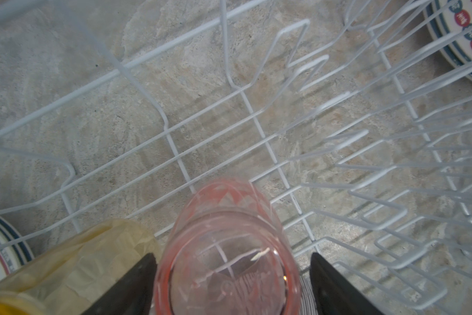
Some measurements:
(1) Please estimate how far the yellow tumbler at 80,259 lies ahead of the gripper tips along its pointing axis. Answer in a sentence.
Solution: The gripper's remaining advance to be level with the yellow tumbler at 80,259 is 0.4in.
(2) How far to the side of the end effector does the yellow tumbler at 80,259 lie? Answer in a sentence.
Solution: Relative to the jaws, the side-to-side position of the yellow tumbler at 80,259 is 3.5in left.
